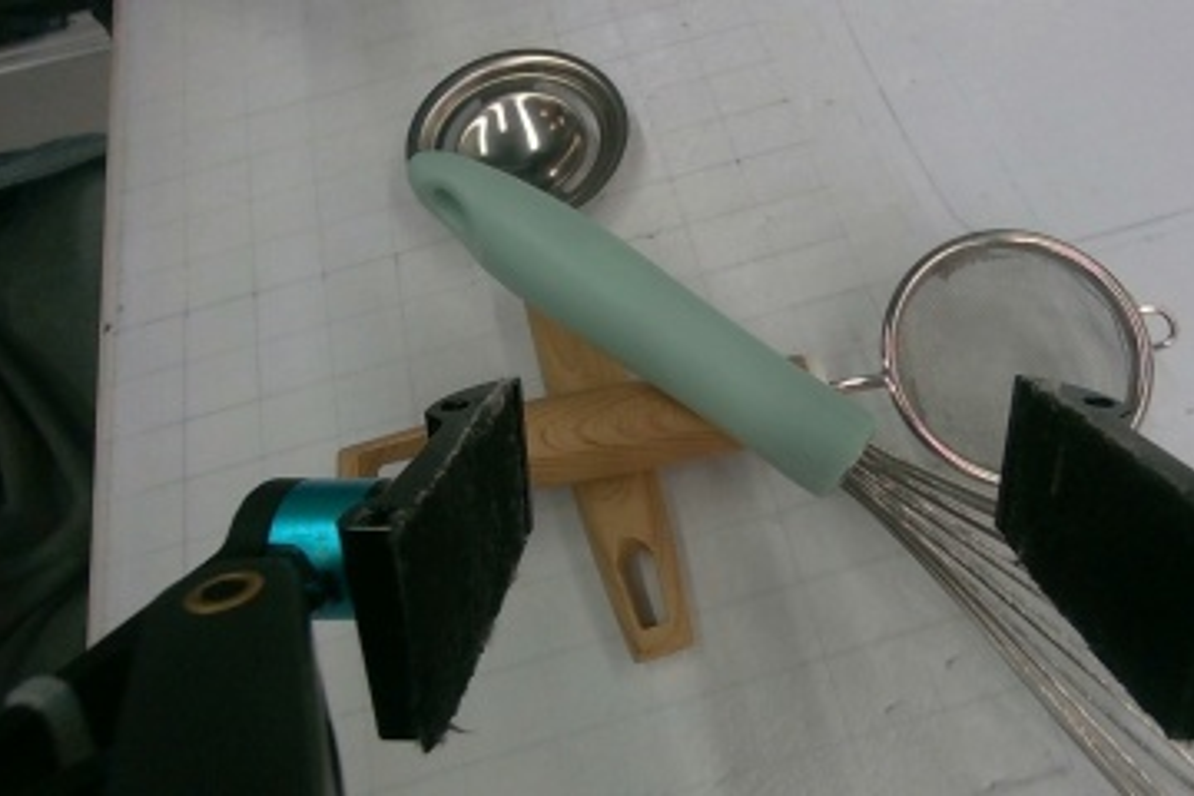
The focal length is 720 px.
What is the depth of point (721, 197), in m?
0.236
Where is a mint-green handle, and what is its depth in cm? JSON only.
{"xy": [558, 260], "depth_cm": 16.1}
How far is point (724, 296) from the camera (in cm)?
22.3
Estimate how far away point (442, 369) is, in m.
0.221
